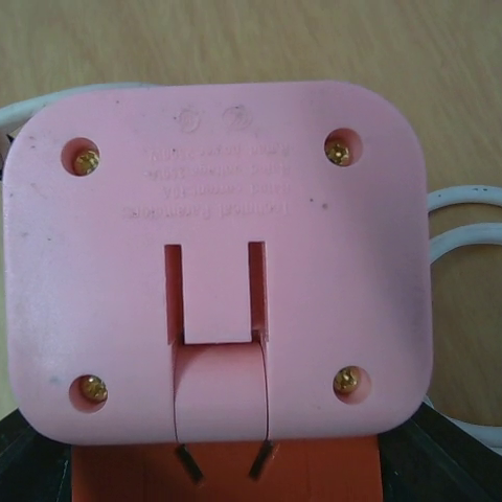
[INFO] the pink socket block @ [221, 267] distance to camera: 64 mm
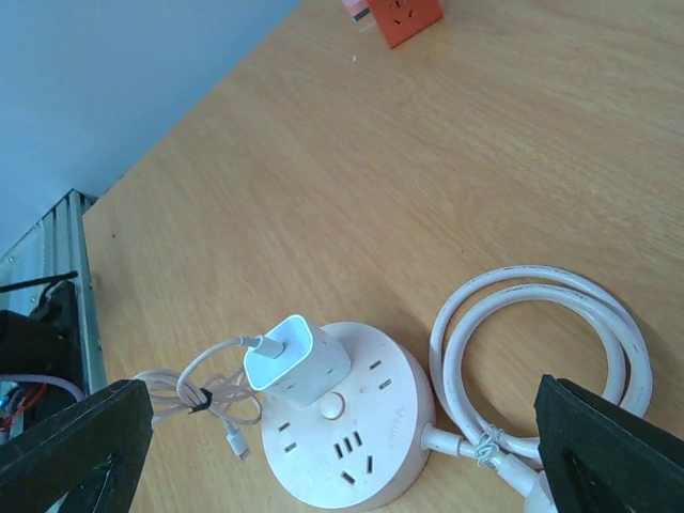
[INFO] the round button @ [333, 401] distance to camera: 234 mm
